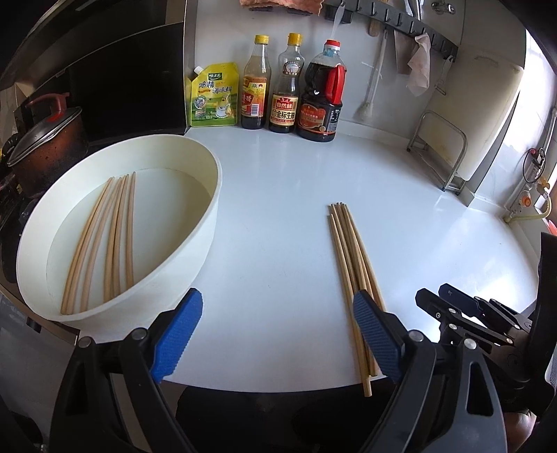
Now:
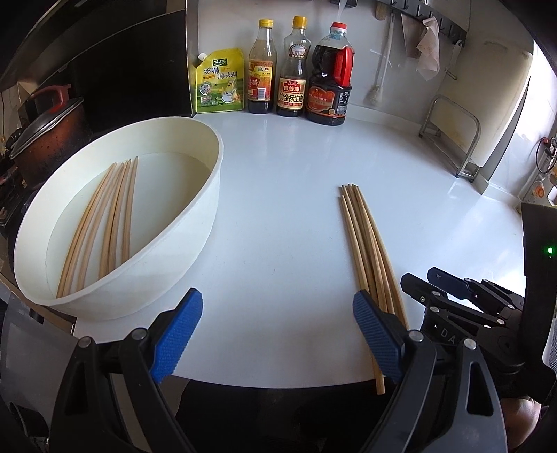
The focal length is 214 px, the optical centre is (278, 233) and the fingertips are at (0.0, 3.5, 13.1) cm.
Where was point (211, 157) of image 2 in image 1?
[210, 180]
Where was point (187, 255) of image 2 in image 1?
[189, 274]
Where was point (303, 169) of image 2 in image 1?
[295, 187]
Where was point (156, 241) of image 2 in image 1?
[165, 264]
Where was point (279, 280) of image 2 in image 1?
[273, 296]
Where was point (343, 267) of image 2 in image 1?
[332, 284]
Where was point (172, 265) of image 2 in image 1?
[176, 283]
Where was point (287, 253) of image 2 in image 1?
[280, 270]
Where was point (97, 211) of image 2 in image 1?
[99, 224]
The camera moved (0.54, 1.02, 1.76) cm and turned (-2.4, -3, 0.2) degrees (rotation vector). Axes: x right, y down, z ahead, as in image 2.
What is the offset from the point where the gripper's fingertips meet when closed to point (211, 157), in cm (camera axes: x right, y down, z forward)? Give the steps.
Same point in image 1: (210, 180)
Lens distortion: too large to triangulate
Estimated depth: about 23.5 cm
Right of the camera: about -7.9 cm
Down from the camera: about -9.1 cm
Offset = (right, down, depth) - fingertips = (-7.9, -9.1, 23.5) - (0.0, 3.5, 13.1) = (-7.9, -12.6, 10.4) cm
Between the fingers? no
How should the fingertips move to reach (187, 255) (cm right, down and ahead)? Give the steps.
Same point in image 1: (189, 274)
Lens distortion: small
With the camera's turn undone = (189, 274) rotated by (2.4, 3, -0.2) degrees = (203, 264)
Parallax in x = 203 - 187 = 16 px
Pixels from centre = 203 - 278 = -75 px
Depth = (focal length * move right - pixels from centre * move ahead) / parallax = (214 * 0.54 - (-75) * 1.76) / 16 = (115.56 - (-132)) / 16 = 247.56 / 16 = 15.5 cm
Right of the camera: about -7.1 cm
Down from the camera: about 1.7 cm
Offset = (right, down, depth) - fingertips = (-7.1, 1.7, 15.5) - (0.0, 3.5, 13.1) = (-7.1, -1.8, 2.4) cm
Between the fingers? no
